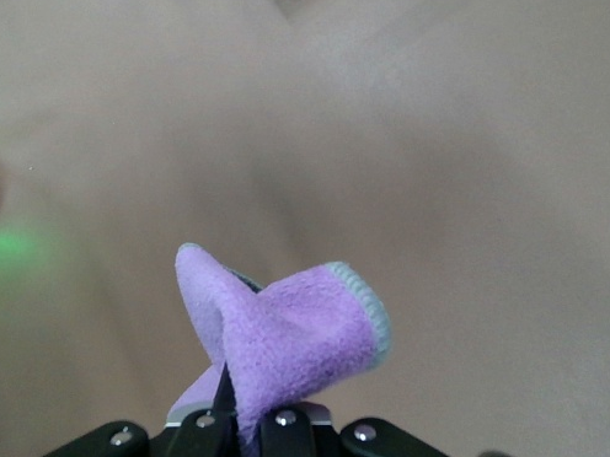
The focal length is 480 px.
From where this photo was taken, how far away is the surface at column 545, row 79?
~44.9 centimetres
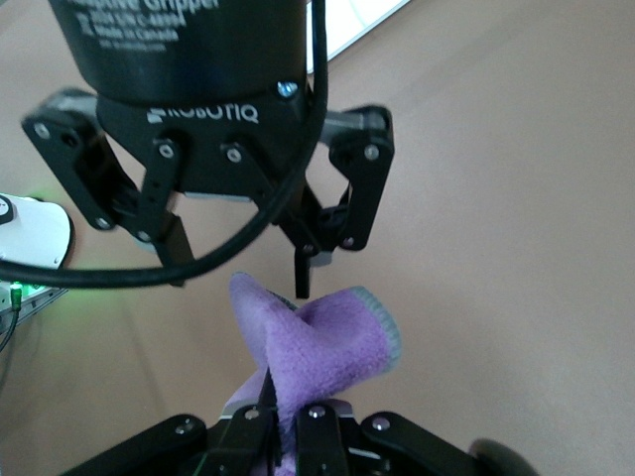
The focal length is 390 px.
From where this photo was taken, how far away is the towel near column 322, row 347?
~13.9 centimetres
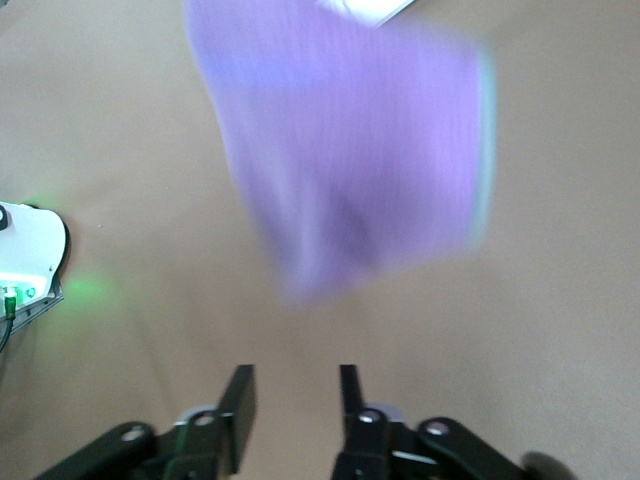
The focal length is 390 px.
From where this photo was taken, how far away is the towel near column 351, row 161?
~28.0 centimetres
